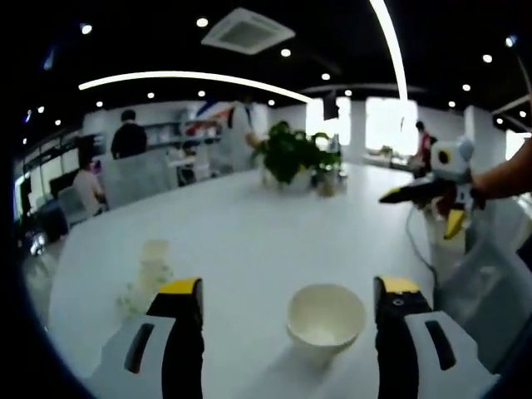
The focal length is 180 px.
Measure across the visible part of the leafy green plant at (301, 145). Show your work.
Physical size: about 30.8 cm
Opposite edges: (264, 166), (326, 133)
Apparent size = sqrt((326 - 264)^2 + (166 - 133)^2) = 70 px
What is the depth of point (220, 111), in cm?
493.9
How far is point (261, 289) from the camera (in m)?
0.28
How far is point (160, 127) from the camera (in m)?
3.60
